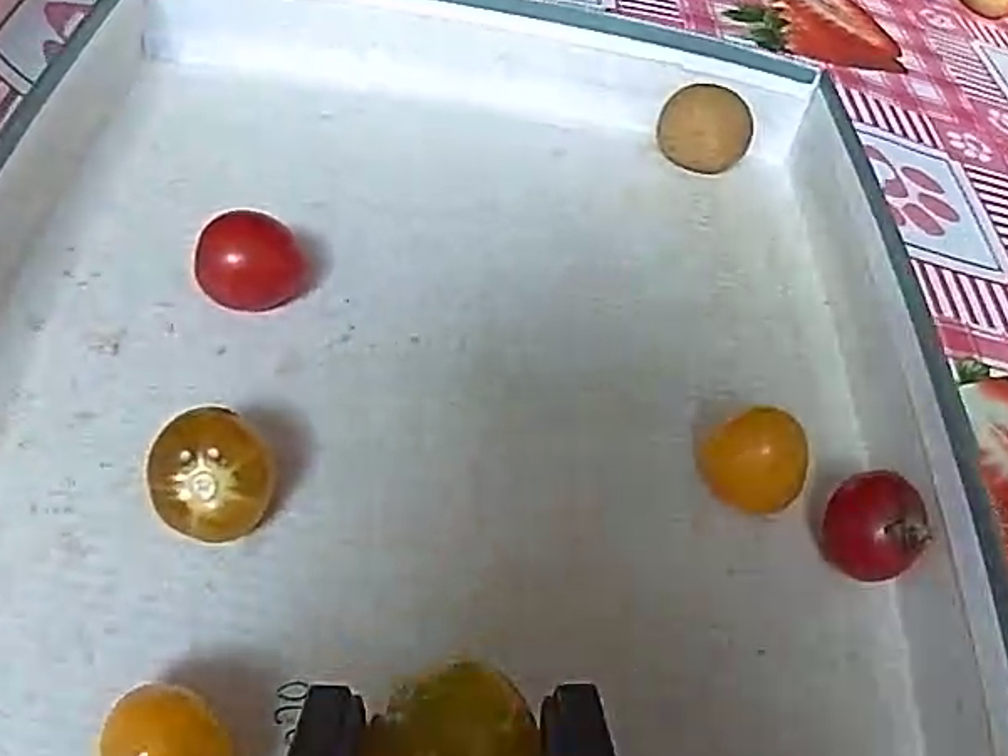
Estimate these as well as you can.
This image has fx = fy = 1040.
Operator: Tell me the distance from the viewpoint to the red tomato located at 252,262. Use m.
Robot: 0.213
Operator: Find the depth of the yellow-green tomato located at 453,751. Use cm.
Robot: 11.4
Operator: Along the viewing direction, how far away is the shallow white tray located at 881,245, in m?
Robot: 0.236
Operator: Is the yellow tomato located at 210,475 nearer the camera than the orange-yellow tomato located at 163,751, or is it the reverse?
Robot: orange-yellow tomato
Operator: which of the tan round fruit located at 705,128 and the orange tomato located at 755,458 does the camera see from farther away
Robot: tan round fruit
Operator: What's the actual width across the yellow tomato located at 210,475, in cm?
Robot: 2.3
